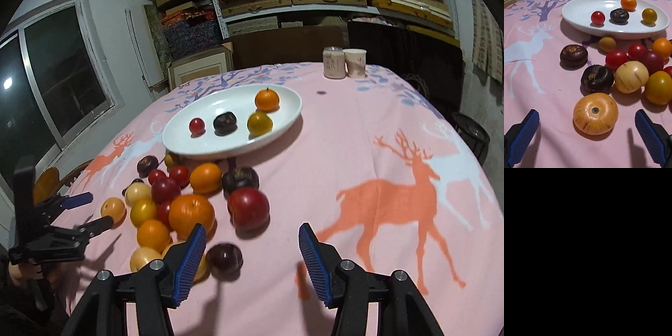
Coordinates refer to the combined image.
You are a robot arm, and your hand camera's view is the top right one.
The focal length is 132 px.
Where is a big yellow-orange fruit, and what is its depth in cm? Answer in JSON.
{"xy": [595, 116], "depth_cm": 11.3}
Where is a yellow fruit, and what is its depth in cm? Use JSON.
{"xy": [649, 16], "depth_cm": 24.5}
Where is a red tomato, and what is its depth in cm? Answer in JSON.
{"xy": [597, 17], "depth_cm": 25.0}
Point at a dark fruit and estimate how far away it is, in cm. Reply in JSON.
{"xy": [619, 15], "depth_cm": 25.3}
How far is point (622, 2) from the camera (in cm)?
31.1
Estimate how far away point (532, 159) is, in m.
0.105
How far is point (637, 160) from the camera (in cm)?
10.2
